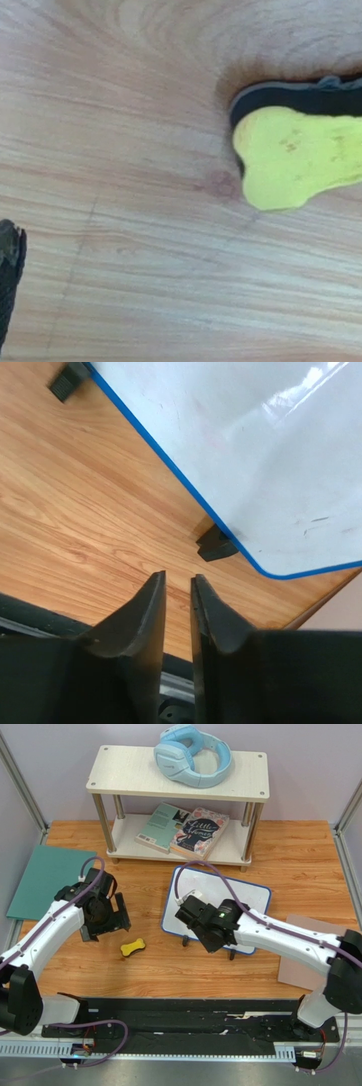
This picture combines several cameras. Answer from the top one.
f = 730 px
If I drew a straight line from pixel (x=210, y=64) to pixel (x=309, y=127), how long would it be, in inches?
1.4 inches
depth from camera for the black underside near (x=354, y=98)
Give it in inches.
8.4 inches
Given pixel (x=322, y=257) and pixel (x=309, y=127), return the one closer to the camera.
pixel (x=309, y=127)
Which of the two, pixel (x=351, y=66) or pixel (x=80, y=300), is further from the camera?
pixel (x=80, y=300)
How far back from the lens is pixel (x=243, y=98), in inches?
8.6 inches
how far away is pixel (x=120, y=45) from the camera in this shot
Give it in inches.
8.6 inches
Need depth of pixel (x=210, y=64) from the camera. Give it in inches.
8.7 inches
